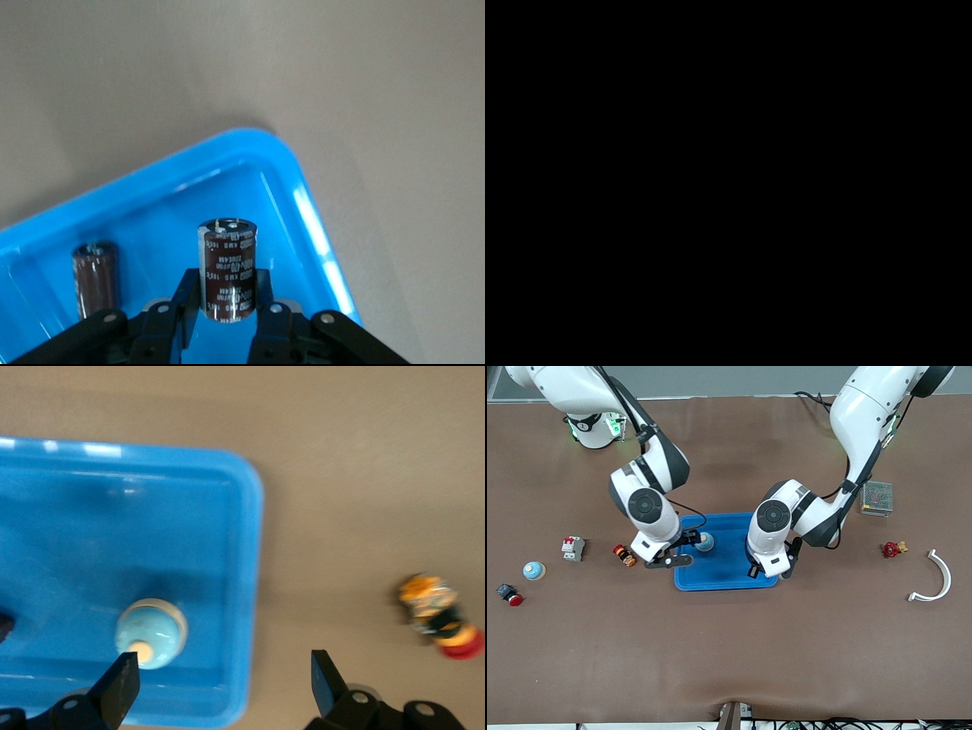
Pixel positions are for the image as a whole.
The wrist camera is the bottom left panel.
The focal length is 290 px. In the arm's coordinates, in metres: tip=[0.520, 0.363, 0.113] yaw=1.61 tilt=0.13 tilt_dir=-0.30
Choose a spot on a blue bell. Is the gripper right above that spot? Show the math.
Blue bell: at (150, 633)
Spot straight below the gripper: (235, 592)
Offset right in the image ≈ -0.073 m
Offset up in the image ≈ -0.033 m
Image right, in the arm's axes = (cos(yaw), sin(yaw)) = (cos(1.61), sin(1.61)) = (-0.039, 0.999)
Image up, in the arm's axes = (-sin(yaw), cos(yaw)) = (-0.999, -0.039)
Move = offset right * image right + offset up * image up = -0.073 * (-0.039, 0.999) + (-0.033) * (-0.999, -0.039) = (0.036, -0.072) m
New position = tip + move = (0.520, 0.363) + (0.036, -0.072) = (0.556, 0.291) m
Distance to move = sqrt(0.036^2 + (-0.072)^2) = 0.080 m
Lined up (within 0.02 m)? 0.080 >= 0.02, so no
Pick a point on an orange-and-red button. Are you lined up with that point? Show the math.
Orange-and-red button: at (439, 617)
Spot straight below the gripper: (235, 592)
Offset right in the image ≈ 0.178 m
Offset up in the image ≈ -0.023 m
Image right, in the arm's axes = (cos(yaw), sin(yaw)) = (cos(1.61), sin(1.61)) = (-0.039, 0.999)
Image up, in the arm's axes = (-sin(yaw), cos(yaw)) = (-0.999, -0.039)
Move = offset right * image right + offset up * image up = 0.178 * (-0.039, 0.999) + (-0.023) * (-0.999, -0.039) = (0.016, 0.179) m
New position = tip + move = (0.520, 0.363) + (0.016, 0.179) = (0.536, 0.542) m
Distance to move = sqrt(0.016^2 + 0.179^2) = 0.180 m
Lined up (within 0.02 m)? 0.180 >= 0.02, so no
